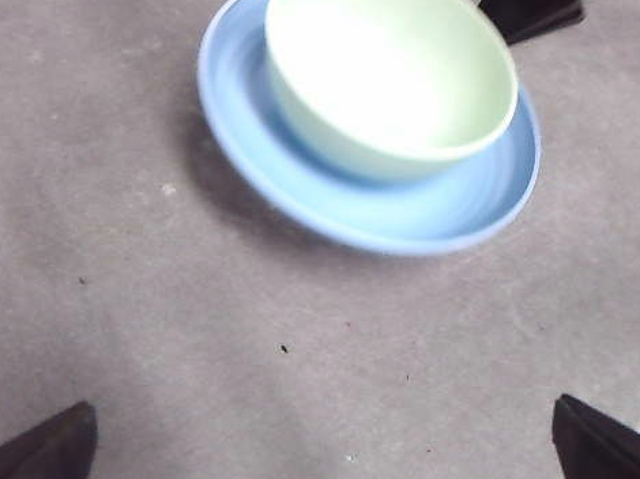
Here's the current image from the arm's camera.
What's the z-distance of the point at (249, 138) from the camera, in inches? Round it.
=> 15 inches
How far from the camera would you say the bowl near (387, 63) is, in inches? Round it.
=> 17 inches
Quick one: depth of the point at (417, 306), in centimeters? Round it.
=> 39 centimeters
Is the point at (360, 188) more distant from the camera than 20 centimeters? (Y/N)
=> Y
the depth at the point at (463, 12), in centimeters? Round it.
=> 40 centimeters
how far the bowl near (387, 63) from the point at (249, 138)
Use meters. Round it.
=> 0.12 meters
